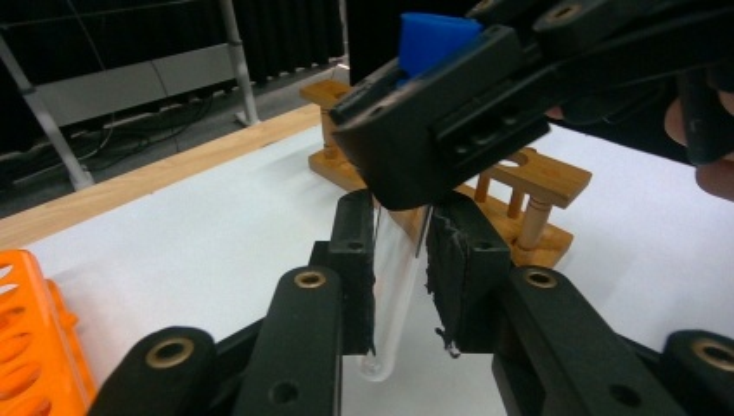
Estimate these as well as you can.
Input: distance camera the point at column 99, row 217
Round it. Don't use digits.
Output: thirty-three centimetres
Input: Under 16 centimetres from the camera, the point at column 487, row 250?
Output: yes
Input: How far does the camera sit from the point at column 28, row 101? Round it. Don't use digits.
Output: one hundred twenty-four centimetres
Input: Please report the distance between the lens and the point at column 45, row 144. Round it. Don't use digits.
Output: one hundred seventy-six centimetres
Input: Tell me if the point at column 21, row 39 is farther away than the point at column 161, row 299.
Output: yes
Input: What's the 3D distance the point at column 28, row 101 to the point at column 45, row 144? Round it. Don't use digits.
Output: sixty-five centimetres
